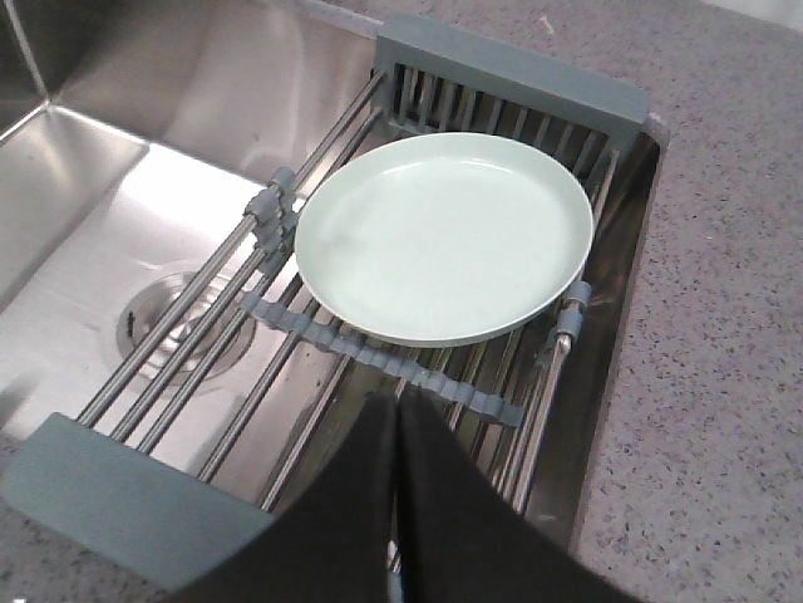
**Range to the drying rack?**
44.2 cm

**Would a 10 cm slot accommodate the plate widthwise? Write 1 for yes and 0 for no.**
0

**From the drying rack at (442, 78), how far is the plate at (439, 239)?**
12.3 cm

